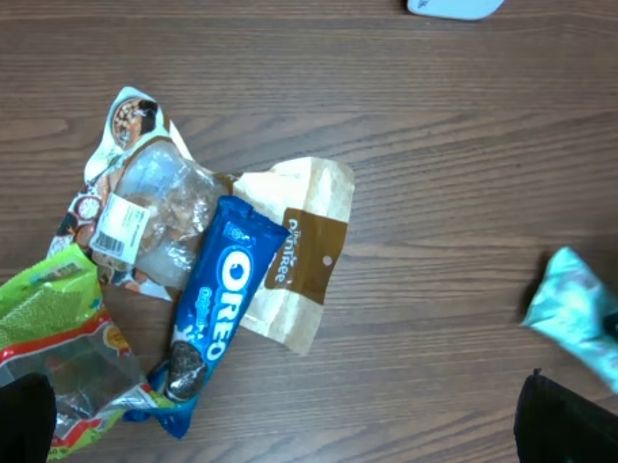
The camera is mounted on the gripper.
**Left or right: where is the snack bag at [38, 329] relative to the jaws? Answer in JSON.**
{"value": "left"}

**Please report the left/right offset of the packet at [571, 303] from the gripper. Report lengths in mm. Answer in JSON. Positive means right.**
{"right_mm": 266}

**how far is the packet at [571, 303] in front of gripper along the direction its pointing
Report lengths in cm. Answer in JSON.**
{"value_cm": 26.4}

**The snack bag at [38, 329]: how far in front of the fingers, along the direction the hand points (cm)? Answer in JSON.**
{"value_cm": 18.0}

